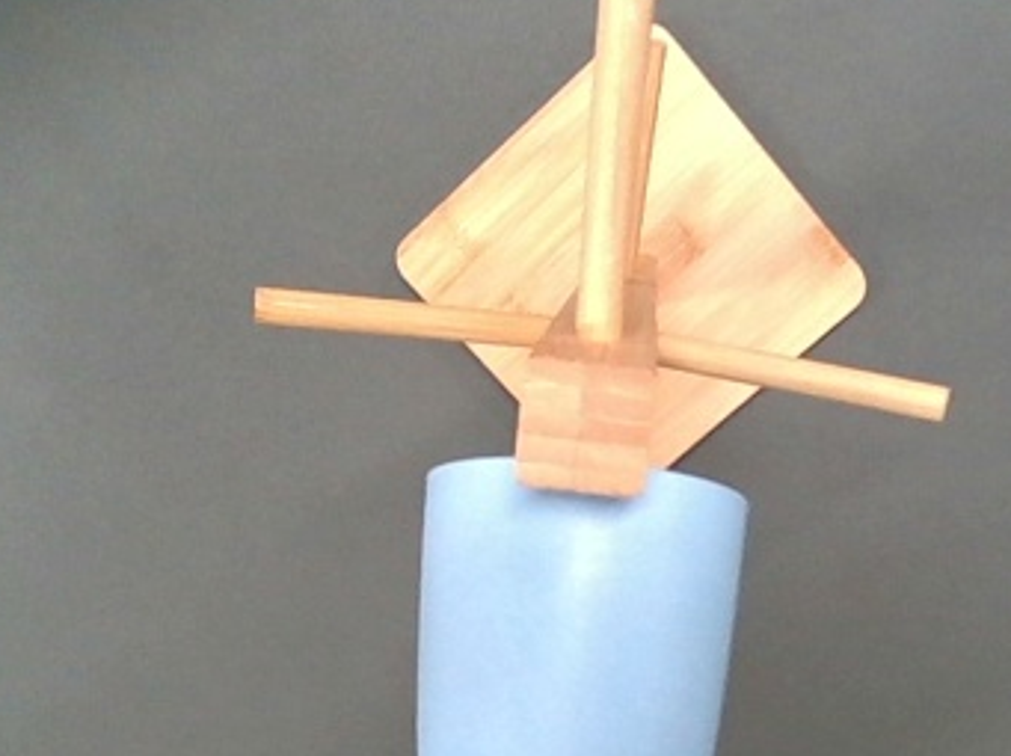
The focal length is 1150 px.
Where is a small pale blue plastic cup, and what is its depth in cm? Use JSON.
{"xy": [573, 612], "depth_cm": 23.9}
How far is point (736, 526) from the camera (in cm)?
26.8
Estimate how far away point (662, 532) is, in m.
0.24
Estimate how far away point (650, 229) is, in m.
0.52
